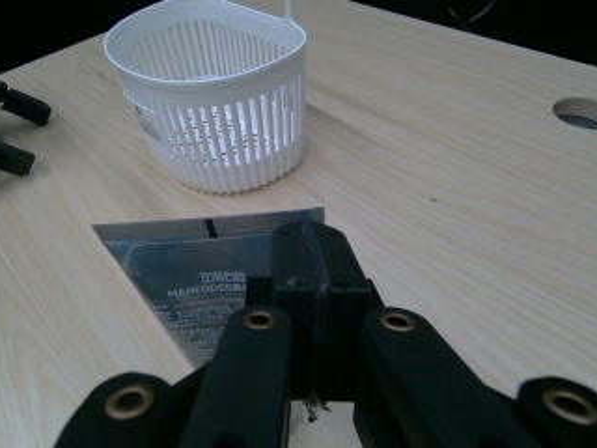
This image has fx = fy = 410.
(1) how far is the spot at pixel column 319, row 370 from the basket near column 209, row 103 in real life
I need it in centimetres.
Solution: 20.7
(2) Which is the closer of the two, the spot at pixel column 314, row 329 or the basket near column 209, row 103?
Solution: spot at pixel column 314, row 329
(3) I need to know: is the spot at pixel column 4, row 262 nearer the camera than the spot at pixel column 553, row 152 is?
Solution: yes
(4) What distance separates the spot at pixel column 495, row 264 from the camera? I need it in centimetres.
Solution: 26.5
